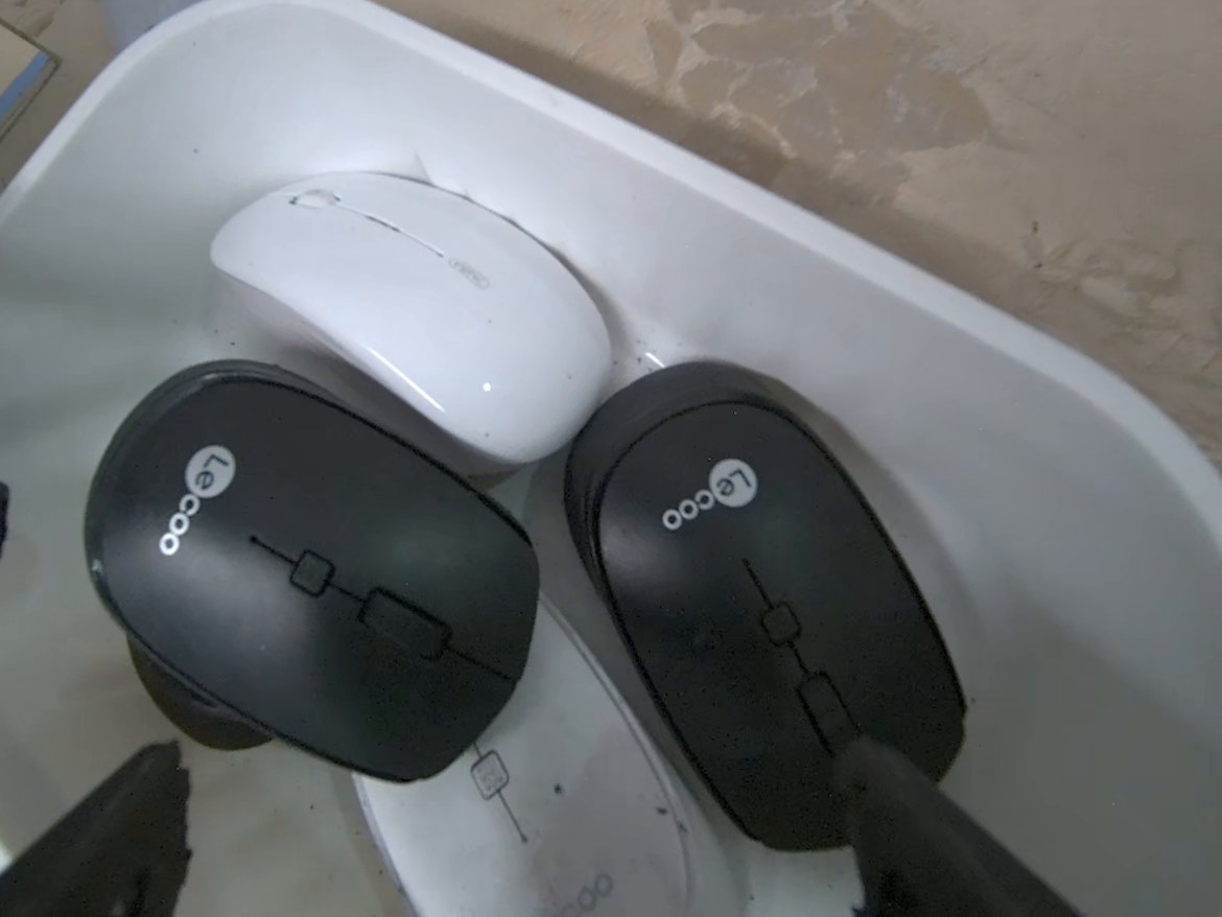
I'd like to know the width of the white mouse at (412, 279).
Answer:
5.0 centimetres
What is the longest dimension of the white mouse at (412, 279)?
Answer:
9.9 centimetres
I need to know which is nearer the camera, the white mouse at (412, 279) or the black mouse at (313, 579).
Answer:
the black mouse
